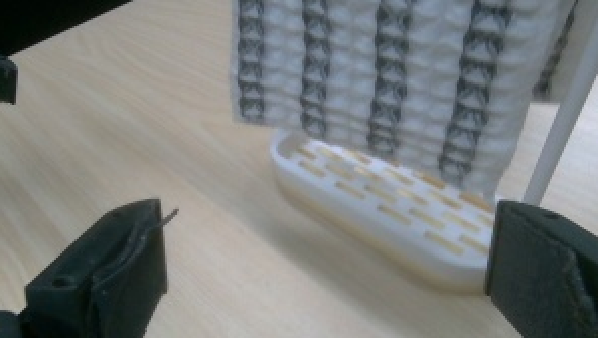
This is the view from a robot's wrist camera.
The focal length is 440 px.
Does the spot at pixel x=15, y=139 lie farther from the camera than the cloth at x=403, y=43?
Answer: Yep
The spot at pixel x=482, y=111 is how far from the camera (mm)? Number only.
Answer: 171
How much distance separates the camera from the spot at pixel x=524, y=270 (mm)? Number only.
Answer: 86
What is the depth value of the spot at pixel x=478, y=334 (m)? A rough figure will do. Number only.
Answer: 0.21
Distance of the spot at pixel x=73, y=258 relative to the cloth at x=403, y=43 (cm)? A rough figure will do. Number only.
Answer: 14
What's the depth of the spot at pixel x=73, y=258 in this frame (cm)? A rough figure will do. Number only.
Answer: 7
